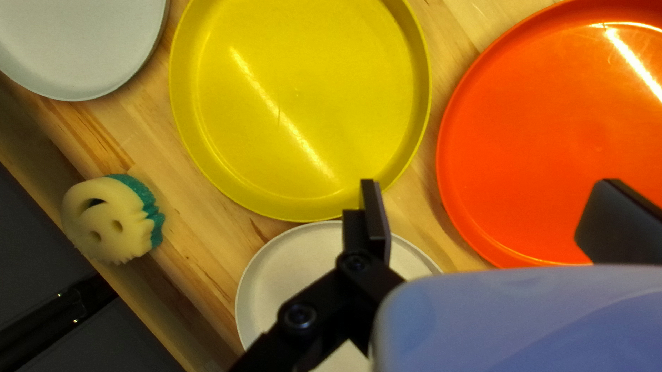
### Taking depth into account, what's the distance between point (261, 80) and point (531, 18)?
Roughly 23.8cm in a straight line.

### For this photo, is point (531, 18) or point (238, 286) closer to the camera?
I'd say point (531, 18).

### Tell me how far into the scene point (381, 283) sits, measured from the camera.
It's about 9.5cm away.

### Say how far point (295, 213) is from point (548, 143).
24.5cm

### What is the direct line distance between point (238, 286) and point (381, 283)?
approx 34.2cm

